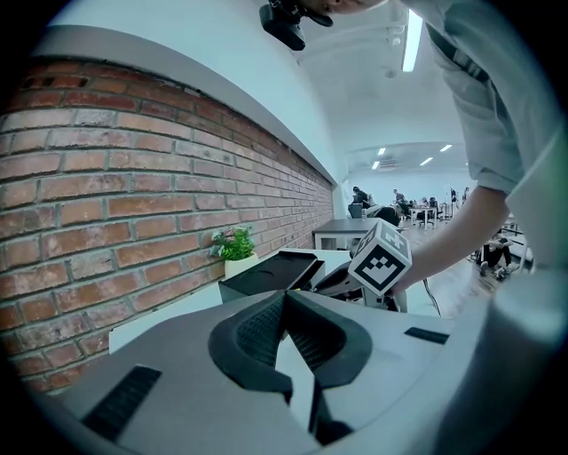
For this image, determine the depth of the surface at (329, 229). Give it in meters. Tell me briefly.

Close to 1.331 metres.

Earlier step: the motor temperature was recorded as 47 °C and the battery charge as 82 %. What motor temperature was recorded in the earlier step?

47 °C

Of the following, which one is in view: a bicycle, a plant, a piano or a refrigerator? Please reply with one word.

Plant

From where the camera stands, is the surface at (330, 227) or the surface at (391, 276) closer? Answer in a sentence.

The surface at (391, 276) is nearer the lens.

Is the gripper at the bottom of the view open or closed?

Closed, or nearly so

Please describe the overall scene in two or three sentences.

The view shows a large, bright indoor room with a brick wall on the left and ceiling lights overhead. A person's arm reaches in from the right beside a cube bearing a black-and-white marker pattern, near a black open container. Further tables and people are visible in the background.

By what amount is the surface at (201, 202) deeper than the box @ (266, 271) (meters)? Tell me briefly.

by 0.069 metres

Check which of the surface at (163, 182) and the surface at (400, 271) is farther from the camera. Answer in a sentence.

The surface at (163, 182) is further away.

